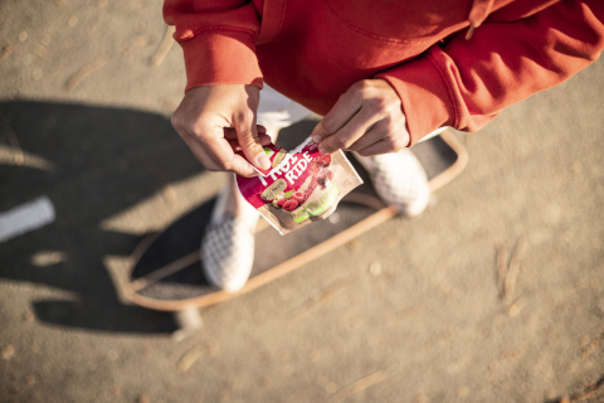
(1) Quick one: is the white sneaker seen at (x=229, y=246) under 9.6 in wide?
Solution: Yes
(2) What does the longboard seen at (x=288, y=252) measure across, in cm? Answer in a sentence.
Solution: Side to side, the width of the longboard seen at (x=288, y=252) is about 21.6 cm.
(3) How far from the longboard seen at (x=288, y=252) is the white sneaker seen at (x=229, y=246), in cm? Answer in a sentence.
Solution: Going straight from the white sneaker seen at (x=229, y=246) to the longboard seen at (x=288, y=252) covers 12.8 cm.
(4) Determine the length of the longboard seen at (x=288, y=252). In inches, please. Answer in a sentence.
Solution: Tip to tip, the longboard seen at (x=288, y=252) measures about 30.6 in.
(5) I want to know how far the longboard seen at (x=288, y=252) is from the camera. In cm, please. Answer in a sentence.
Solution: In camera coordinates, the longboard seen at (x=288, y=252) has a depth of 82.1 cm.
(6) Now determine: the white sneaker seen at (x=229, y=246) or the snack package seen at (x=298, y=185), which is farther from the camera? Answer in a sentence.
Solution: Between the white sneaker seen at (x=229, y=246) and the snack package seen at (x=298, y=185), the greater distance from the camera belongs to the white sneaker.
